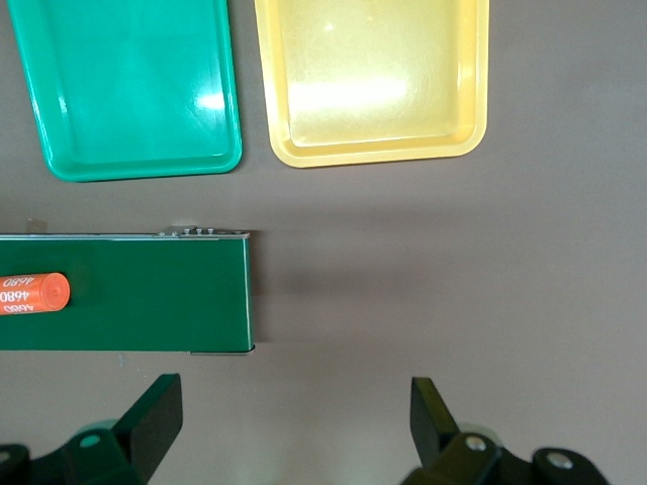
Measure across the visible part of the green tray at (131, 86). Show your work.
Actual span: about 24.8 cm
Opposite edges: (30, 91), (232, 79)
Span in the image = sqrt((232 - 30)^2 + (91 - 79)^2) = 202 px
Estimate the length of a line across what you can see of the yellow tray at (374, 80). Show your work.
Actual span: about 26.9 cm
Opposite edges: (264, 83), (486, 83)
Span in the image = 486 - 264 = 222 px
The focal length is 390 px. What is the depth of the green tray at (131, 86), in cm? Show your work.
Distance = focal length * actual span / span in the image = 390 * 24.8 / 202 = 47.9 cm
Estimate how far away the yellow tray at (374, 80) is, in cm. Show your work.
Distance = focal length * actual span / span in the image = 390 * 26.9 / 222 = 47.3 cm
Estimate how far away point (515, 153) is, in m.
0.51
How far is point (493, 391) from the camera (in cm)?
58.9
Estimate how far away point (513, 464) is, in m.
0.10
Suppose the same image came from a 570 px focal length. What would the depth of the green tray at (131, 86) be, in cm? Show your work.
Distance = focal length * actual span / span in the image = 570 * 24.8 / 202 = 70.0 cm
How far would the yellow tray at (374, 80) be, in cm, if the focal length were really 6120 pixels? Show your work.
Distance = focal length * actual span / span in the image = 6120 * 26.9 / 222 = 741.6 cm
